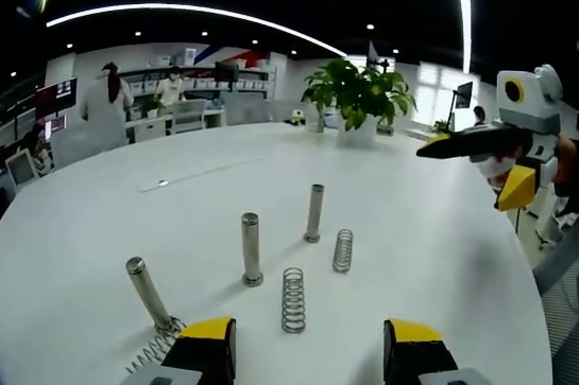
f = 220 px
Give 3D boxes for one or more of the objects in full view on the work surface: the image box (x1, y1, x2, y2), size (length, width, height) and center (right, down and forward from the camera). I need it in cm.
1. silver metal pin: [125, 257, 174, 332], [1.3, 0.9, 5.8], [-8.4, 6.2, 10.5] cm

